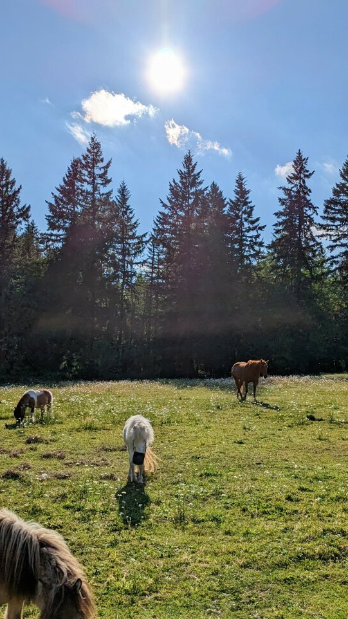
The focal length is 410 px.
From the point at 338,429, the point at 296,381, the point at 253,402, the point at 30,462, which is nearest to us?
the point at 30,462

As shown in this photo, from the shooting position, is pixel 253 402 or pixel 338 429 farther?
pixel 253 402

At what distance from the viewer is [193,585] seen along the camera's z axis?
5367 millimetres

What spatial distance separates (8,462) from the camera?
10.6 metres

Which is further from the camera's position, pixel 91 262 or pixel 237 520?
pixel 91 262

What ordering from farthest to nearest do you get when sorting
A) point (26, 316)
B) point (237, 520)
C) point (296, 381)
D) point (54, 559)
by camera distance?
1. point (26, 316)
2. point (296, 381)
3. point (237, 520)
4. point (54, 559)

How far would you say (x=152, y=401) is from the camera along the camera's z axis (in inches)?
851

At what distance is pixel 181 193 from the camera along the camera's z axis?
50.0 metres

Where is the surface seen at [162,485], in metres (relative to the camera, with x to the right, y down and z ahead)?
(-0.27, 4.11, 9.34)

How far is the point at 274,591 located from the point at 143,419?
543 centimetres

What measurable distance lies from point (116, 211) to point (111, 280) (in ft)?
27.2

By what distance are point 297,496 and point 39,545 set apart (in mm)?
6543

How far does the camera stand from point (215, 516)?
7617mm

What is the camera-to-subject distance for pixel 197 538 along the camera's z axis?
266 inches

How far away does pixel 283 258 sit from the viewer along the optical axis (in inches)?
1937

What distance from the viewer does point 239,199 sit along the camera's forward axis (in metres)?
50.9

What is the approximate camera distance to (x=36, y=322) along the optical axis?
43292 mm

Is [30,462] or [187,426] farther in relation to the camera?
[187,426]

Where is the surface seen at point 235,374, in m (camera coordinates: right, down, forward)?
(3.56, 3.80, 23.75)

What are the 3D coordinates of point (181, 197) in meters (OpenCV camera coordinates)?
(0.85, -13.39, 50.01)

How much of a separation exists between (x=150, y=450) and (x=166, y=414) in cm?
702

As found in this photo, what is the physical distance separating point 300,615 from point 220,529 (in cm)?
239

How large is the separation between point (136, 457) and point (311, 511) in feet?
12.5
